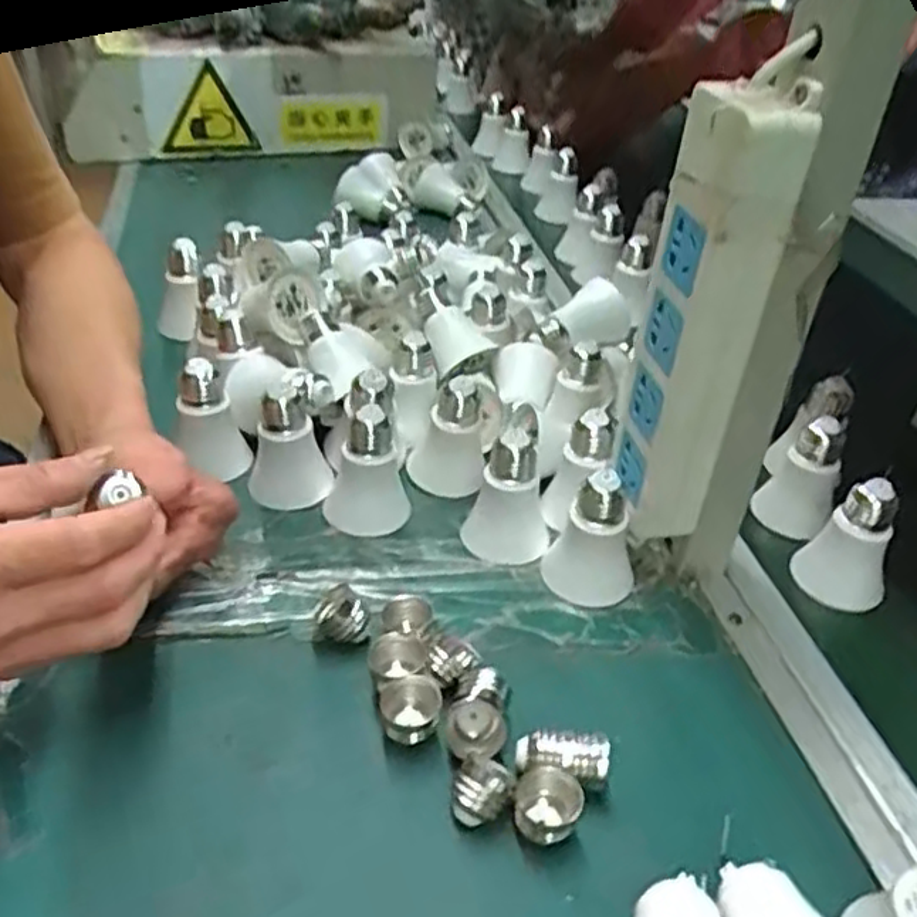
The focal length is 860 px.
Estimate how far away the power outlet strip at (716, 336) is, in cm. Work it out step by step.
Endpoints: (765, 84), (658, 538)
Physical size ≈ 22.8 cm
Apparent size = sqrt((765 - 658)^2 + (538 - 84)^2) = 466 px
Distance from the camera = focal length * physical size / apparent size = 860 * 22.8 / 466 = 42.1 cm
